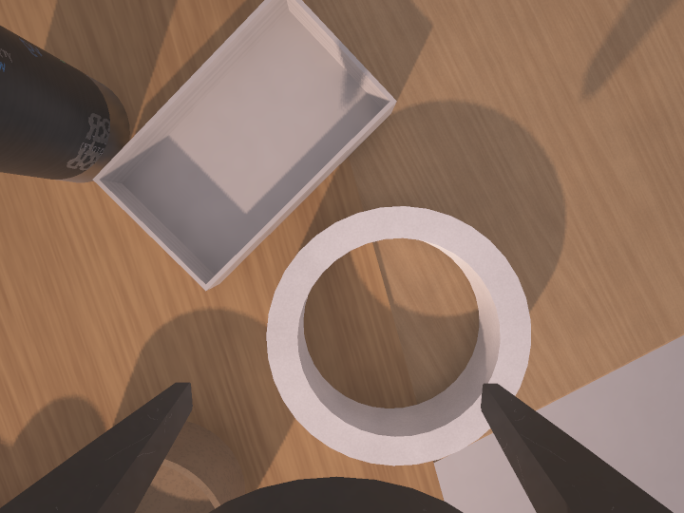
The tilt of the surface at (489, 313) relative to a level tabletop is 90°.
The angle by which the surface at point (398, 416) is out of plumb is 0°.
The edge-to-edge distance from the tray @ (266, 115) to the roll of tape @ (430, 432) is 0.6in.
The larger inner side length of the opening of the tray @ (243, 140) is 3.9in.
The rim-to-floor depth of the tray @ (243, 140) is 0.6in.
